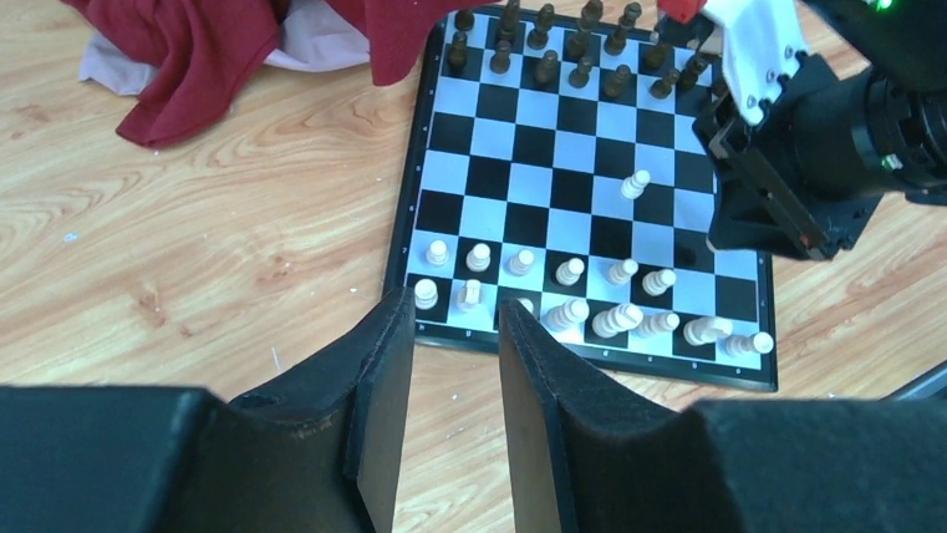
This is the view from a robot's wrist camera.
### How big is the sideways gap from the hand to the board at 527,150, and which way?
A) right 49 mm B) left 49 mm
A) right 49 mm

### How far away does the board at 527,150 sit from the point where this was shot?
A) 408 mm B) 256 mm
A) 408 mm

